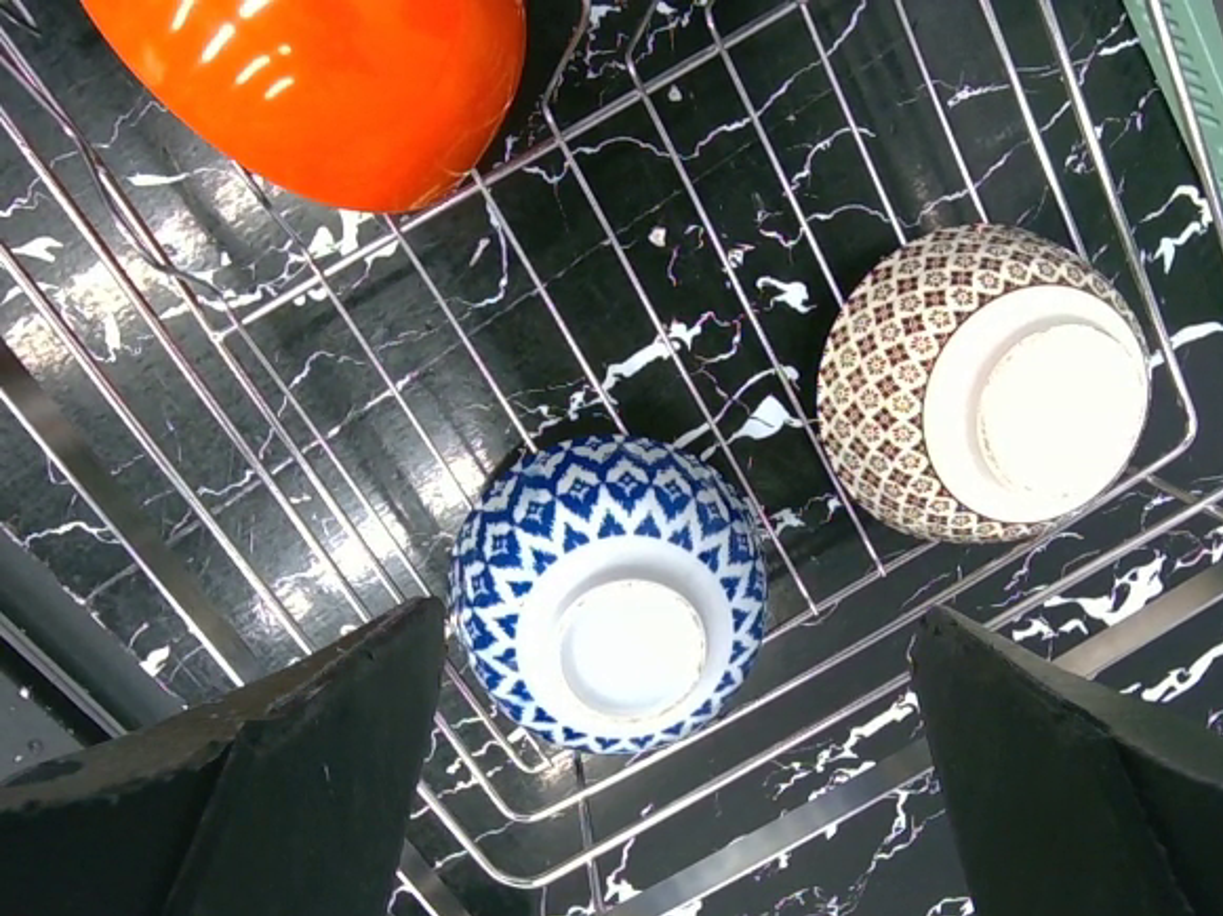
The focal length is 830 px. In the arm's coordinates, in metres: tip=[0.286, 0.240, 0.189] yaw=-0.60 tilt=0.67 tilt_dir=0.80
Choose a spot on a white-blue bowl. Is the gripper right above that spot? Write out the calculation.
White-blue bowl: pixel (611, 573)
Where the gripper would land: (628, 505)
Error right in the image ≈ -0.006 m
Error up in the image ≈ -0.018 m
Image right, in the arm's axes = (cos(yaw), sin(yaw)) = (cos(-0.60), sin(-0.60)) = (0.825, -0.565)
Image up, in the arm's axes = (-sin(yaw), cos(yaw)) = (0.565, 0.825)
Move = error right × image right + error up × image up = -0.006 × (0.825, -0.565) + (-0.018) × (0.565, 0.825) = (-0.015, -0.011) m
Target = tip + move = (0.286, 0.240) + (-0.015, -0.011) = (0.271, 0.229) m
Length of the move = √((-0.015)² + (-0.011)²) = 0.019 m
Lined up (within 0.02 m)? 0.019 < 0.02, so yes
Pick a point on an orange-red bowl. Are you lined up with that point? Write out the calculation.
Orange-red bowl: pixel (358, 104)
Where the gripper would land: (628, 505)
Error right in the image ≈ -0.062 m
Error up in the image ≈ 0.103 m
Image right, in the arm's axes = (cos(yaw), sin(yaw)) = (cos(-0.60), sin(-0.60)) = (0.825, -0.565)
Image up, in the arm's axes = (-sin(yaw), cos(yaw)) = (0.565, 0.825)
Move = error right × image right + error up × image up = -0.062 × (0.825, -0.565) + 0.103 × (0.565, 0.825) = (0.007, 0.120) m
Target = tip + move = (0.286, 0.240) + (0.007, 0.120) = (0.293, 0.360) m
Length of the move = √(0.007² + 0.120²) = 0.120 m
Lined up (within 0.02 m)? 0.120 ≥ 0.02, so no
